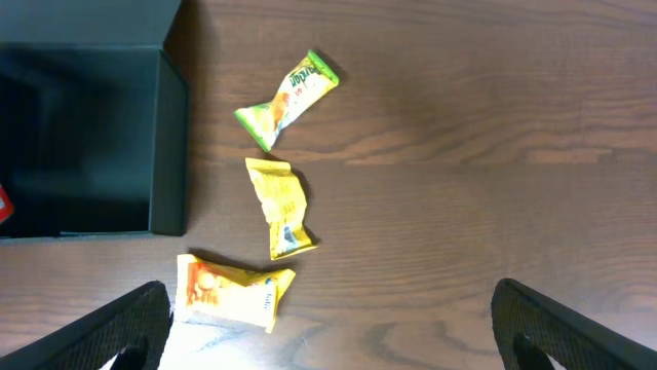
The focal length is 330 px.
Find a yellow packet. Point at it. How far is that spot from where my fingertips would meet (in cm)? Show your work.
Where the fingertips would meet: pixel (324, 305), depth ~ 9.5 cm
Yellow packet: pixel (231, 293), depth ~ 33.0 cm
Forward = object depth - fingertip depth = 33.0 - 9.5 = 23.5 cm
Right of the fingertips ~ -9.3 cm
Down from the fingertips ~ 7.5 cm
Distance = sqrt(forward**2 + right**2 + down**2) = sqrt(23.5**2 + (-9.3)**2 + 7.5**2) = 26.4 cm
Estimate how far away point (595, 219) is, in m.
0.41
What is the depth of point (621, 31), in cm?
45.5
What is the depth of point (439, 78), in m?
0.42
